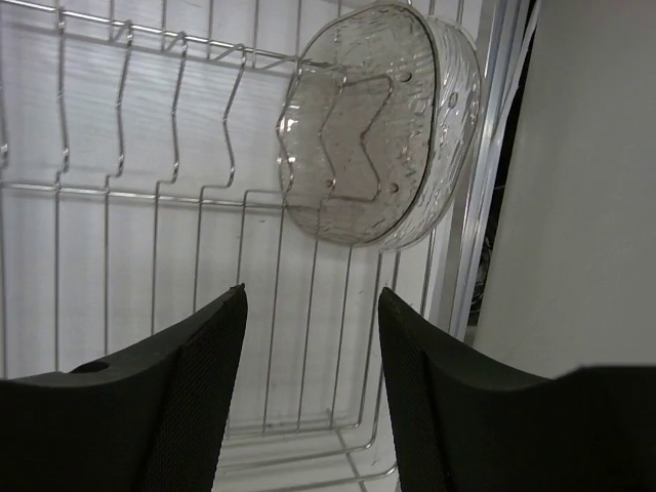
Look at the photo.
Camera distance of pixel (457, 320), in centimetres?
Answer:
44.6
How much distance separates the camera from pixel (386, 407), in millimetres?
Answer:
403
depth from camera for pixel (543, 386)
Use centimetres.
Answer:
4.0
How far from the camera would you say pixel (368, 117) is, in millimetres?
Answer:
265
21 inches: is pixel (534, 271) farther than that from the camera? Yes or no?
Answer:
no
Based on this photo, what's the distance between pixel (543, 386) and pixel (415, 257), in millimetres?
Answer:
348
